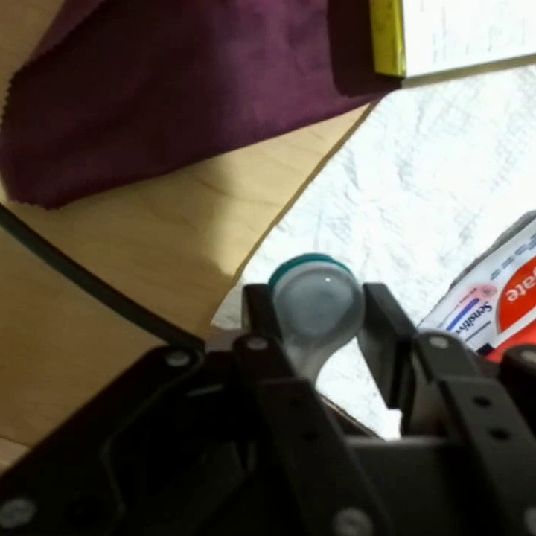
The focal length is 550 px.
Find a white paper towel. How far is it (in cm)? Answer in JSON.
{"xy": [470, 146], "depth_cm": 23.7}
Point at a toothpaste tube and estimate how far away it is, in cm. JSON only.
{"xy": [506, 291], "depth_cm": 25.5}
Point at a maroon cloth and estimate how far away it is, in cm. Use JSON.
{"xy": [159, 83], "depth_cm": 22.3}
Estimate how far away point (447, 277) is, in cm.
26.0
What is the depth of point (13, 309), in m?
0.261
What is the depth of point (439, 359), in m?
0.121
